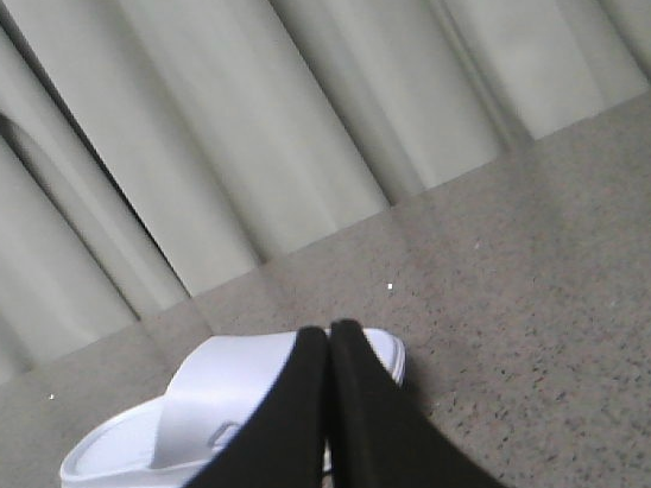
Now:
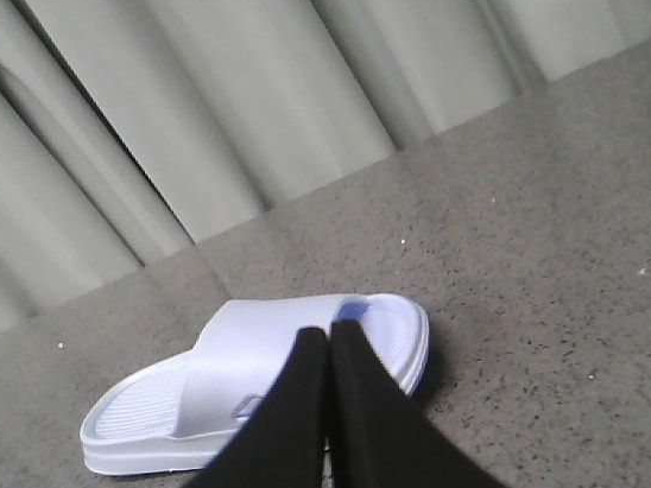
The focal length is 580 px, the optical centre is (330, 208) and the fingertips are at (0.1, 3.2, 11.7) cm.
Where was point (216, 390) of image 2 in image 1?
[193, 418]
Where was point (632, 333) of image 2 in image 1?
[600, 358]
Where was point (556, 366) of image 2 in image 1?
[527, 391]
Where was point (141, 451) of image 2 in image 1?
[120, 486]
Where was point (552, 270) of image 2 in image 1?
[529, 305]
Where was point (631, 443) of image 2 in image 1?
[594, 458]
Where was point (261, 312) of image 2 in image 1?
[243, 346]
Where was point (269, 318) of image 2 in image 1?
[250, 351]
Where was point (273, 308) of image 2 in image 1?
[255, 342]
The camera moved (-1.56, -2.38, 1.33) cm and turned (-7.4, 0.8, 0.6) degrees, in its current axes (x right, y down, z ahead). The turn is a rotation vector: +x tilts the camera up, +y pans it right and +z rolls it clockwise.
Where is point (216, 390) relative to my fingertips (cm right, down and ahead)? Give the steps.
Match in image 1: (193, 418)
Lens distortion: small
With the camera's turn undone = (193, 418) rotated by (7.4, -0.8, -0.6) degrees = (191, 339)
Disparity in y = 339 - 390 = -51 px
Pixels from centre = 339 - 208 = 131 px
Depth = (focal length · move down - pixels from centre · move ahead) / disparity = (580 · (-2.38) - 131 · 1.33) / (-51) = (-1380.4 - 174.23) / (-51) = -1554.63 / (-51) = 30.5 cm
Right of the camera = (x - centre x) · depth / focal length = (216 - 330) · 30.5 / 580 = -6.0 cm
Down from the camera = (y - centre y) · depth / focal length = (390 - 208) · 30.5 / 580 = 9.6 cm
Offset = (right, down, depth) - fingertips = (-6.0, 9.6, 30.5) - (0.1, 3.2, 11.7) = (-6.1, 6.4, 18.8) cm
Would closing now pinch that exact spot? no
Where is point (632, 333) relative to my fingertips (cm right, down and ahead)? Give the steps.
Match in image 1: (600, 358)
Lens distortion: small
With the camera's turn undone = (600, 358) rotated by (7.4, -0.8, -0.6) degrees = (585, 277)
Disparity in y = 277 - 333 = -56 px
Pixels from centre = 277 - 208 = 69 px
Depth = (focal length · move down - pixels from centre · move ahead) / disparity = (580 · (-2.38) - 69 · 1.33) / (-56) = (-1380.4 - 91.77) / (-56) = -1472.17 / (-56) = 26.3 cm
Right of the camera ≈ 13.6 cm
Down from the camera ≈ 5.6 cm
Offset = (right, down, depth) - fingertips = (13.6, 5.6, 26.3) - (0.1, 3.2, 11.7) = (13.5, 2.4, 14.6) cm
Would closing now pinch that exact spot? no
